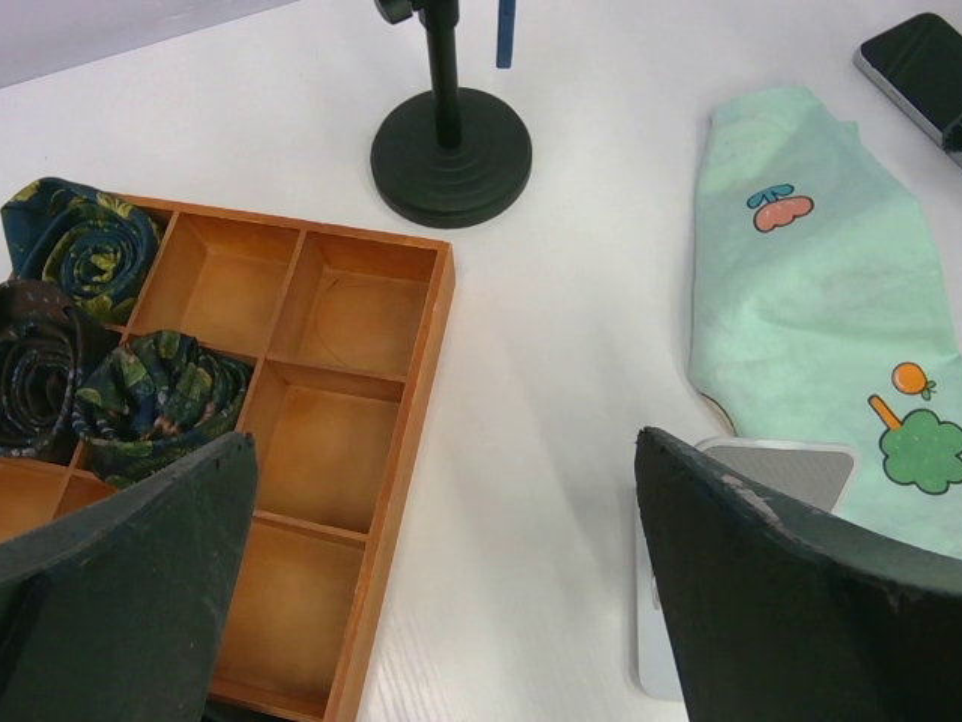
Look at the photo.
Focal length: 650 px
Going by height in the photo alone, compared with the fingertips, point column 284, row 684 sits lower.
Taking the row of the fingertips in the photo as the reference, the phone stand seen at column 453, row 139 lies above it.
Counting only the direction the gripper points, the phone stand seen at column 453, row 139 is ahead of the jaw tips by 307 mm.
